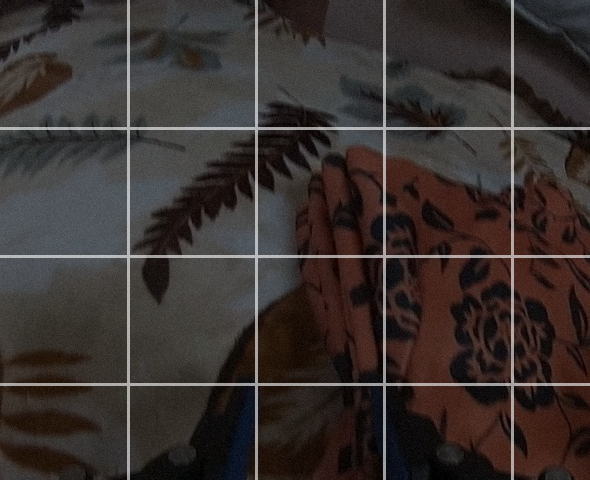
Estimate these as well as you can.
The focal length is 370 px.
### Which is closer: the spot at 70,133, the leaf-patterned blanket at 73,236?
the leaf-patterned blanket at 73,236

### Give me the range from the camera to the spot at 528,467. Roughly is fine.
11 cm

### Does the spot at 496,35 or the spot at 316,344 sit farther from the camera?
the spot at 496,35

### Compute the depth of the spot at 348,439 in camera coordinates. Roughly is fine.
13 cm

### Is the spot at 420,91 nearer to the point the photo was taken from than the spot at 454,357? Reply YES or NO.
NO

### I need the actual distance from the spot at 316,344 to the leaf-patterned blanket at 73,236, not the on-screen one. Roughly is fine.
15 cm

